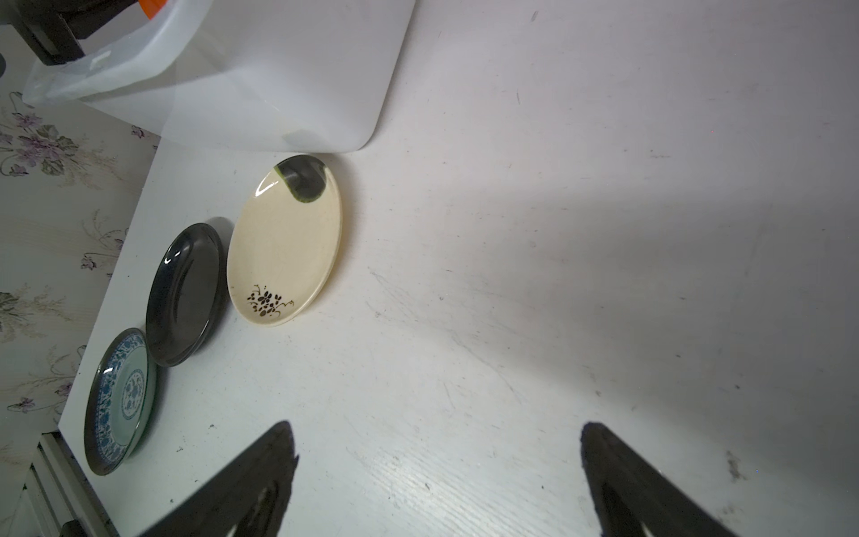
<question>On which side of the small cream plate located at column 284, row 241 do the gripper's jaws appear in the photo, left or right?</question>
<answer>right</answer>
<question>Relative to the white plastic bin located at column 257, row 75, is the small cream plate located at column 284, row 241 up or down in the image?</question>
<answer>down</answer>
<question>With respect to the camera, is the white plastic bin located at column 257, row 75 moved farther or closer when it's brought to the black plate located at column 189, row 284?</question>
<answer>farther</answer>
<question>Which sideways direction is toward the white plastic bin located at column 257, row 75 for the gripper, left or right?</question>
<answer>left</answer>
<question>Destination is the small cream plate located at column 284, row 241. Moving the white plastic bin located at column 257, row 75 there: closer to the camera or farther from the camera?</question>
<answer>farther</answer>
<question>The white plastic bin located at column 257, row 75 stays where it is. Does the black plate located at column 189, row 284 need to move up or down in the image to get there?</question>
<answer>up</answer>
